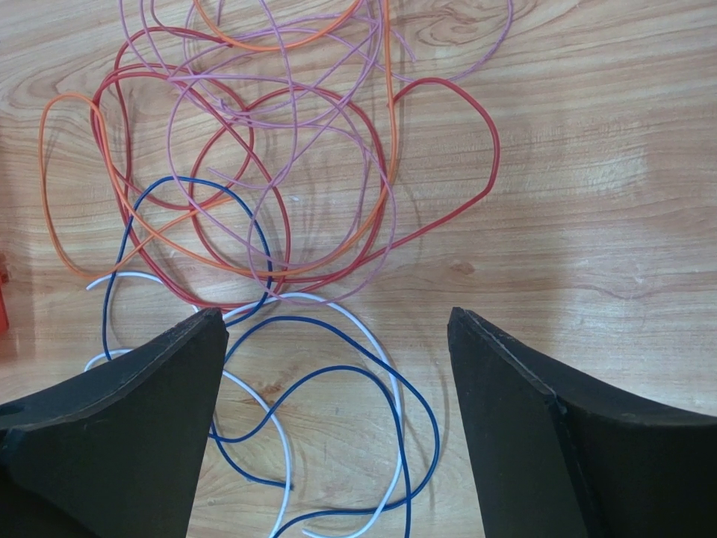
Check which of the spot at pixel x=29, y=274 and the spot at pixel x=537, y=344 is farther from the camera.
The spot at pixel x=29, y=274.

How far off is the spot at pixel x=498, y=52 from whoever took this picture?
Roughly 19.1 centimetres.

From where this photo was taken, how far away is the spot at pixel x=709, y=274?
Roughly 17.3 centimetres.

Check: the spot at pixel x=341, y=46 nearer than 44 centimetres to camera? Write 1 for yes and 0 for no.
1

